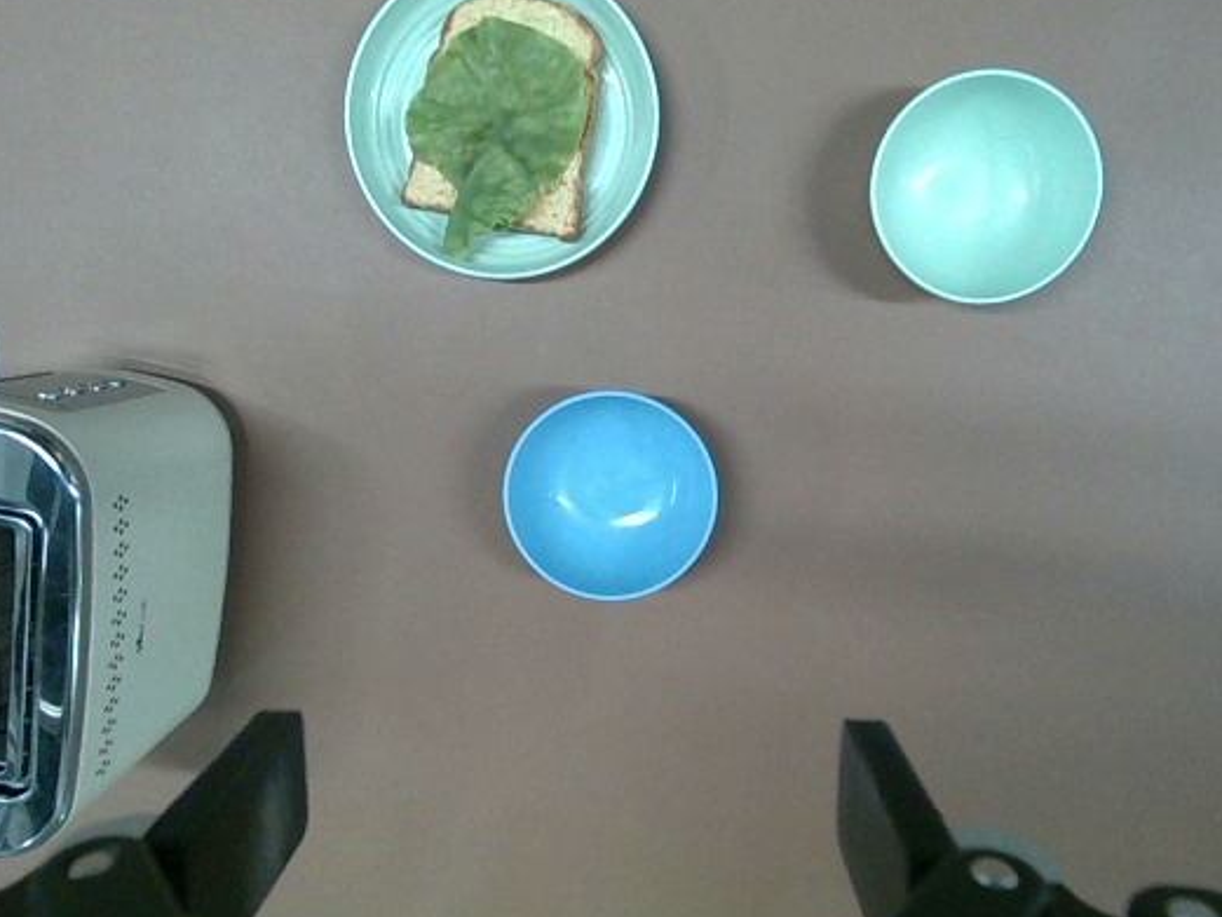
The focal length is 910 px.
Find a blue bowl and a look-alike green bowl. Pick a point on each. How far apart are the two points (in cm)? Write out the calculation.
Blue bowl: pixel (611, 479), depth: about 61.7 cm
Look-alike green bowl: pixel (986, 181), depth: about 57.0 cm
Gap in the image plane: about 30.4 cm
Depth gap = 61.7 - 57.0 = 4.7 cm
Straight-line distance = sqrt(gap in the image plane^2 + depth gap^2) = sqrt(30.4^2 + 4.7^2) = 30.8 cm
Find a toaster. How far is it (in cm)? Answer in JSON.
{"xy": [48, 503], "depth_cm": 45.7}
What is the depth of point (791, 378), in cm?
60.8
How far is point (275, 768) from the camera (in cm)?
13.9
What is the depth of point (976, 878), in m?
0.103
